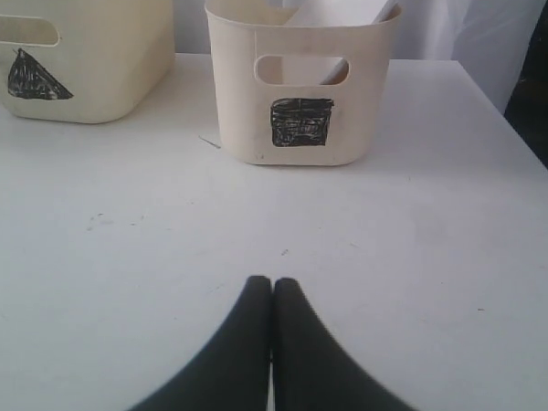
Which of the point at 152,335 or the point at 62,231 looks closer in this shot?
the point at 152,335

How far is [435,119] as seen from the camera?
1.834 ft

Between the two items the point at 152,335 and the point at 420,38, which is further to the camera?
the point at 420,38

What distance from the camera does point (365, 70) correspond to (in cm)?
38.9

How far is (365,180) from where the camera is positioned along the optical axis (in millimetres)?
454

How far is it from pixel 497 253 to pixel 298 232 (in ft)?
0.53

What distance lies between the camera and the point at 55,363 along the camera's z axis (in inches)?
11.57

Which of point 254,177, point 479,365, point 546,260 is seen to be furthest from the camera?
point 254,177

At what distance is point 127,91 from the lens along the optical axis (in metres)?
0.52

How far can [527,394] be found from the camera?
27.7 centimetres

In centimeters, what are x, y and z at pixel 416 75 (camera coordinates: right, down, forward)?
(21.4, -19.5, 67.1)

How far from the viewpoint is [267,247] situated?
0.38 meters

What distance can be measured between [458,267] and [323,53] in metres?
0.20

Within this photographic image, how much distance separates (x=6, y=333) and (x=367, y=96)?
0.34 meters

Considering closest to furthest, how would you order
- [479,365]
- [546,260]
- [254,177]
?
[479,365] → [546,260] → [254,177]

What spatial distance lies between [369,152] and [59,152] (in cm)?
34.2

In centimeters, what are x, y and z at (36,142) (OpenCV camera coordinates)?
(-27.0, -7.2, 51.4)

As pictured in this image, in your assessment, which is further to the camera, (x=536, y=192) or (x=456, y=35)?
(x=456, y=35)

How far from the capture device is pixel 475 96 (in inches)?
24.10

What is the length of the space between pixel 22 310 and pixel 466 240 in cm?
34.8

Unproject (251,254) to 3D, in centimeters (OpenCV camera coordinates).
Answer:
(-1.8, 4.0, 37.1)

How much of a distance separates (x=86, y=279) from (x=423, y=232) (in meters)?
0.28

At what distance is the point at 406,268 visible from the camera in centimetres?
35.8
